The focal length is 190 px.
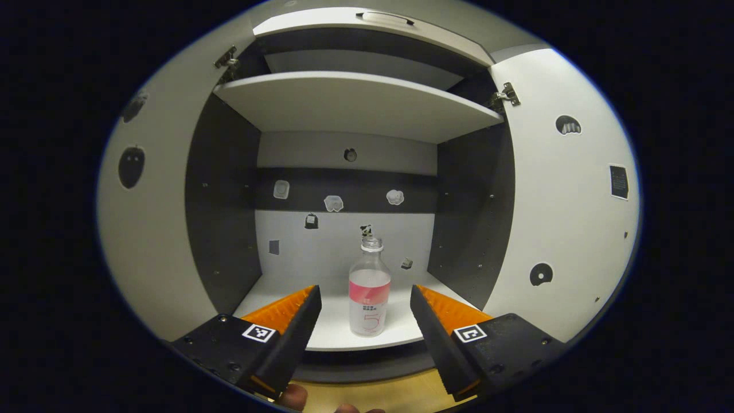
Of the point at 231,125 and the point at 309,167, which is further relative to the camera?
the point at 309,167

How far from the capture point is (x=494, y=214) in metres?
0.282

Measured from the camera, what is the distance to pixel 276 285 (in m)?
0.375

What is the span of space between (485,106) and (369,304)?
0.459 m

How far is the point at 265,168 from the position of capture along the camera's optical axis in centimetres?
39.3

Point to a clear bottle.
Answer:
(370, 292)

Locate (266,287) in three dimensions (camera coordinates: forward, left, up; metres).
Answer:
(0.357, 0.239, -0.211)

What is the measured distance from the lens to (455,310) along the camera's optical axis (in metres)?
0.097

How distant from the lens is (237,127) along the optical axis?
0.254 m

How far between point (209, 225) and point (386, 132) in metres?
0.432

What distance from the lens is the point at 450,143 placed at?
0.416m

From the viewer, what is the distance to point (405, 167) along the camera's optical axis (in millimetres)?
458

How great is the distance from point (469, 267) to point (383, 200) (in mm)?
275

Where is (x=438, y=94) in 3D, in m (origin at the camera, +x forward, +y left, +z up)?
(0.207, -0.108, 0.197)

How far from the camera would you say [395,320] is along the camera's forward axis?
0.911ft

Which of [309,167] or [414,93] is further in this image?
[309,167]

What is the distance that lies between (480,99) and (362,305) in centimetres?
49.3

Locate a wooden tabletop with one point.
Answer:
(373, 395)
